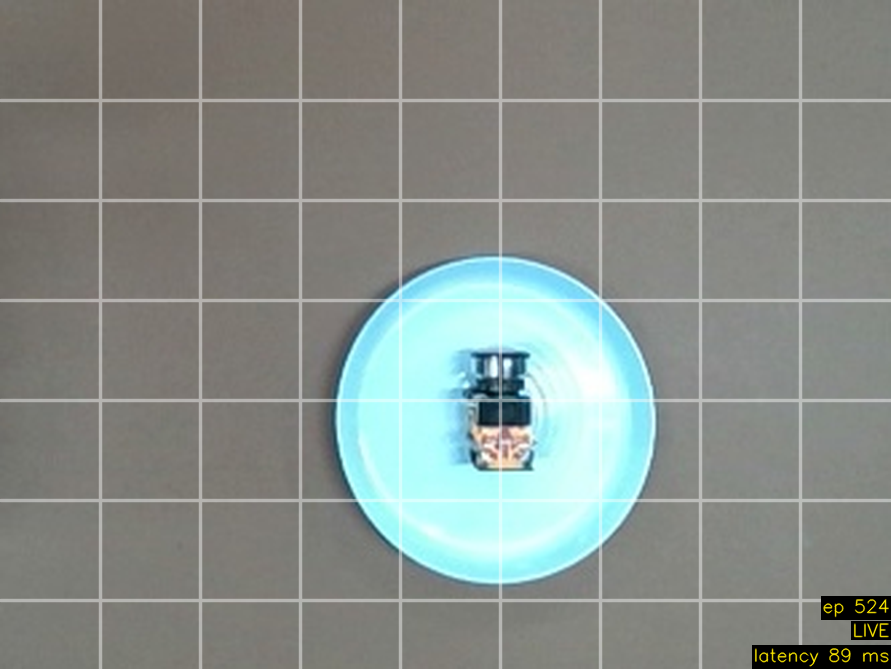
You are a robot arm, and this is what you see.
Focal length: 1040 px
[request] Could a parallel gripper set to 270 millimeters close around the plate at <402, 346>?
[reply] yes
